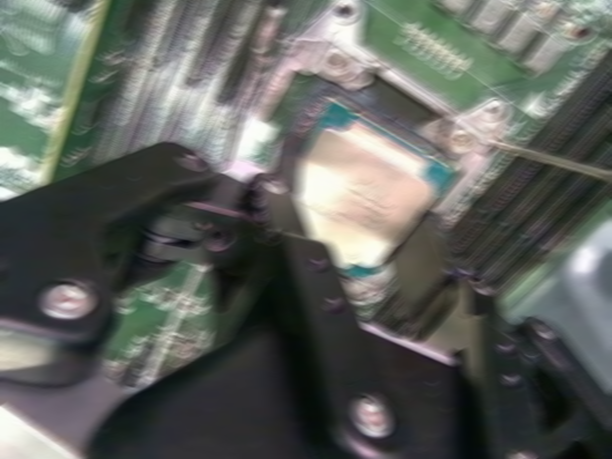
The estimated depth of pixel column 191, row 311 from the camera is 19.5 cm.
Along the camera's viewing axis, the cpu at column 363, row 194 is 14.3 cm out.
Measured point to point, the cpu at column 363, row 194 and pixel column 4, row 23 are 11.7 cm apart.
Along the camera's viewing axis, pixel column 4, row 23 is 13.5 cm out.
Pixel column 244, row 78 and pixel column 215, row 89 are 1.0 cm apart.
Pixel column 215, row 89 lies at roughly 14.2 cm from the camera.
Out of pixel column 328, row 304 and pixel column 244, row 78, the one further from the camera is pixel column 244, row 78.
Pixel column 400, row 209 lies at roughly 14.6 cm from the camera.
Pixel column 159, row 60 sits 13.7 cm from the camera.
